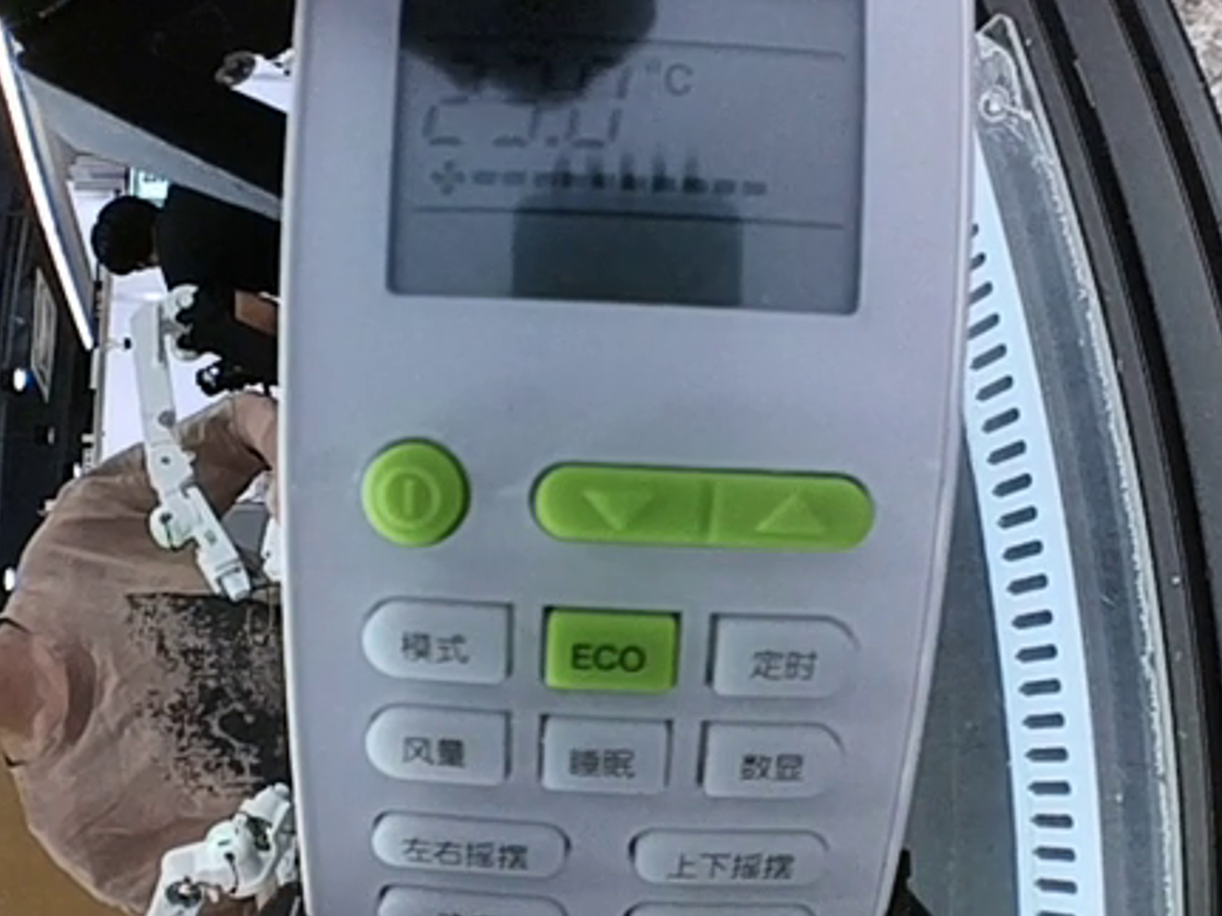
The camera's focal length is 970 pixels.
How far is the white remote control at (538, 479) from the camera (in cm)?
7.7
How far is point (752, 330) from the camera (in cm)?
7.2
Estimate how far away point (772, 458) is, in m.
0.073
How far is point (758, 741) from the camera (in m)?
0.076
